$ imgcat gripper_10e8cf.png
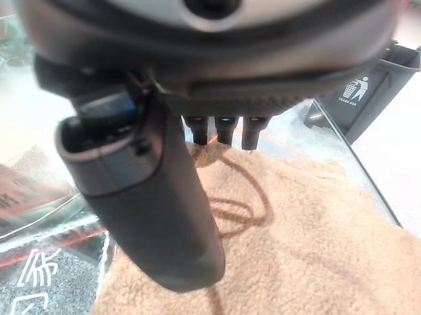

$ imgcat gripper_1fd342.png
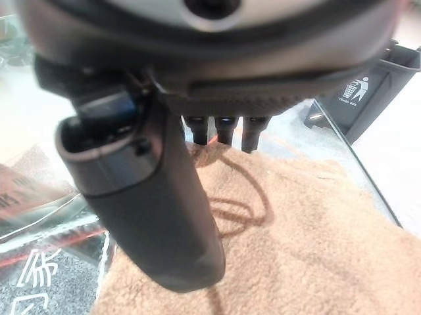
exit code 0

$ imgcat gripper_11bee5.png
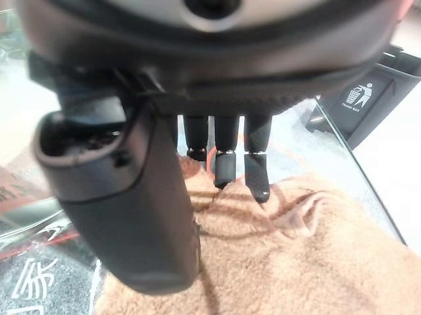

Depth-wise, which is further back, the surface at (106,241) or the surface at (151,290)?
I'd go with the surface at (151,290).
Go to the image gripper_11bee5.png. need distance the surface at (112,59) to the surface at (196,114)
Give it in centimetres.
About 3.5 centimetres.
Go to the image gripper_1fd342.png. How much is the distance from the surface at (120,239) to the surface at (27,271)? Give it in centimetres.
The distance is about 14.3 centimetres.
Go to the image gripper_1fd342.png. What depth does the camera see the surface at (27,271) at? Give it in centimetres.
Around 15.1 centimetres.
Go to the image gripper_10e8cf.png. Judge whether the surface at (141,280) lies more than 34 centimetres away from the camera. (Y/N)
N.
